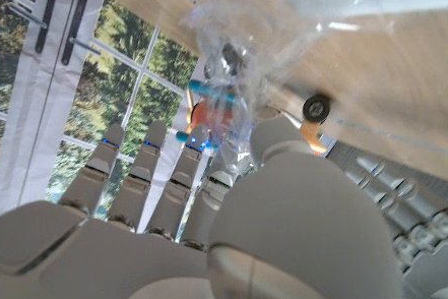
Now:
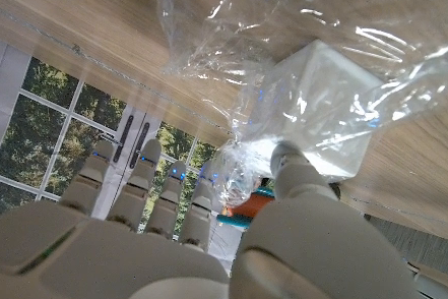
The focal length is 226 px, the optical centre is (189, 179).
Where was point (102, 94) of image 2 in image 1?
out of view
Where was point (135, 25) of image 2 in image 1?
out of view
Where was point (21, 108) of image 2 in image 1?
out of view
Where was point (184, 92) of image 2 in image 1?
out of view
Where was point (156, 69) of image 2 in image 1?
out of view
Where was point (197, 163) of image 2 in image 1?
[158, 67]
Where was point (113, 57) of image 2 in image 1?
out of view
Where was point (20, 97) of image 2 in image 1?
out of view
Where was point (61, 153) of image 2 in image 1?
out of view
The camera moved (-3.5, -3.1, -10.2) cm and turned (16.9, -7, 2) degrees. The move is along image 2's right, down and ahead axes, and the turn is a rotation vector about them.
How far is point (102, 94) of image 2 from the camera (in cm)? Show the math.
Same point in image 1: out of view, so can't triangulate
Estimated depth ≈ 58.7 cm
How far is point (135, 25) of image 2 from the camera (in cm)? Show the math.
Same point in image 1: out of view, so can't triangulate
Estimated depth ≈ 18.7 cm
